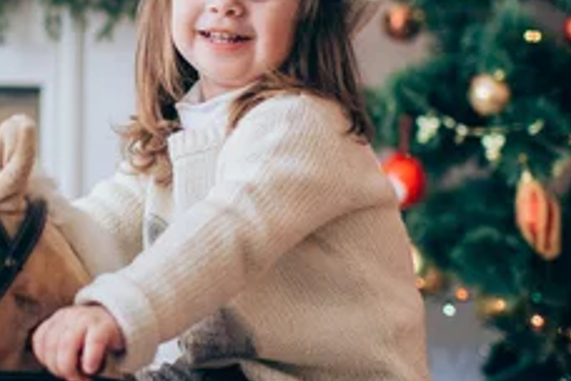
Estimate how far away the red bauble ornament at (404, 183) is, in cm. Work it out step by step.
Edge pixels: (393, 151), (418, 203)
True size ≈ 11.0 cm
Size in pixels = √((418 - 393)² + (203 - 151)²) = 58 px
Focal length ≈ 1240 px
Depth = focal length × true size / size in pixels = 1240 × 11.0 / 58 = 235.2 cm
